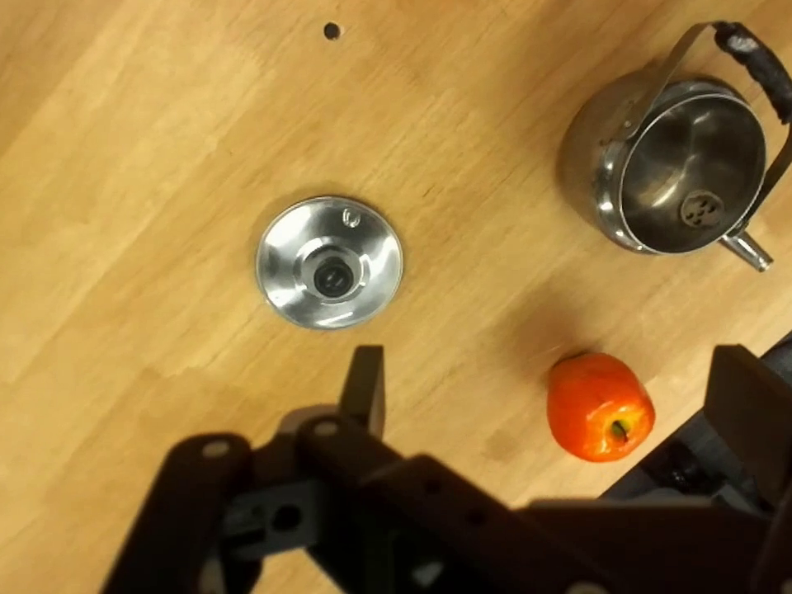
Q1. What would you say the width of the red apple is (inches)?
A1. 2.9

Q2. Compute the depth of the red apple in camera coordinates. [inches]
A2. 16.6

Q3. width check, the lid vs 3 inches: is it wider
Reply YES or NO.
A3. YES.

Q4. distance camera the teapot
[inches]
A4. 13.9

